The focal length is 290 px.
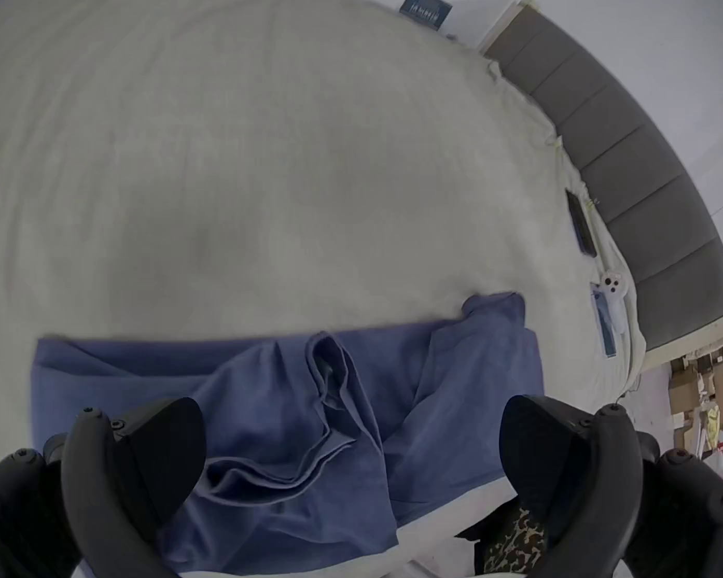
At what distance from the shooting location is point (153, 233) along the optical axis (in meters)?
0.177

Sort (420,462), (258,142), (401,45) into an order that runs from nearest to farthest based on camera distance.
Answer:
(420,462)
(258,142)
(401,45)

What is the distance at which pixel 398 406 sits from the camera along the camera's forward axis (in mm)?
217

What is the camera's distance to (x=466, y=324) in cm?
25.2

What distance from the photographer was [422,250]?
0.288 m

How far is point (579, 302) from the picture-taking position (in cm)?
42.0

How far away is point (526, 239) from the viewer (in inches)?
15.53

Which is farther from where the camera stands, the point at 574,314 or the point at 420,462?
the point at 574,314

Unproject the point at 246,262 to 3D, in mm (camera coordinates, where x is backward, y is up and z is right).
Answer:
(-206, 19, -85)

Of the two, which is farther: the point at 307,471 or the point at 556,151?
the point at 556,151

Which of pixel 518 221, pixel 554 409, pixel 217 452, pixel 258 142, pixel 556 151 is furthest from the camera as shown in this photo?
pixel 556 151

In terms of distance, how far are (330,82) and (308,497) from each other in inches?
17.30

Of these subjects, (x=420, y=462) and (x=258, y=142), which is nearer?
(x=420, y=462)

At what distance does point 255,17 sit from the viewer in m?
0.317

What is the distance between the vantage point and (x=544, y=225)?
440mm

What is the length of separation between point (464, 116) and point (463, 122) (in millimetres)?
26

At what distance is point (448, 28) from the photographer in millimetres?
772

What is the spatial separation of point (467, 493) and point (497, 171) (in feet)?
1.485

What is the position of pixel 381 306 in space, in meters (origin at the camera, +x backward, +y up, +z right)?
(-0.247, -0.015, 0.017)

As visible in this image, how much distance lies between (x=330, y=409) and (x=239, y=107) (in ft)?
0.950

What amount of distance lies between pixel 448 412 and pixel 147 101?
0.395 meters

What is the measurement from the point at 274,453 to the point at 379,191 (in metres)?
0.252

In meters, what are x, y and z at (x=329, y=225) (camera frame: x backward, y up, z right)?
(-0.248, 0.054, -0.028)
